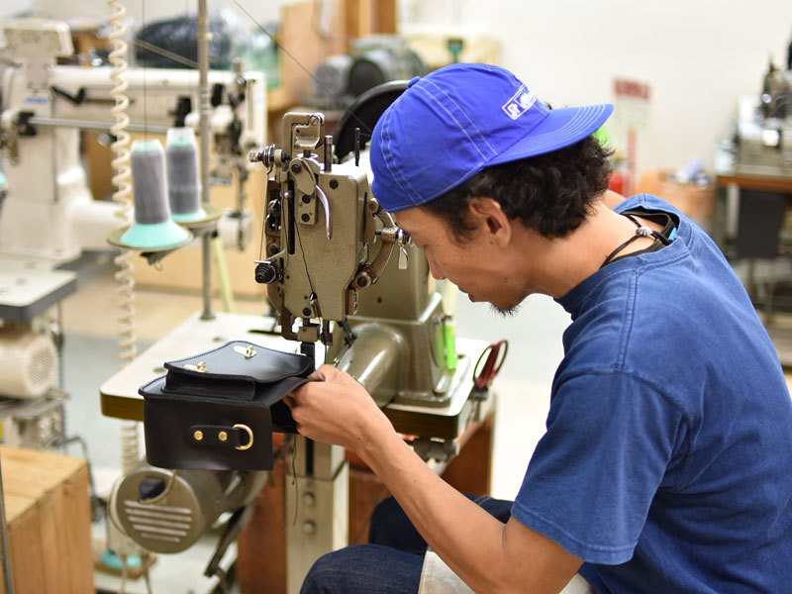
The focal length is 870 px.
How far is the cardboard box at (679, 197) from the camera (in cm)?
418.0
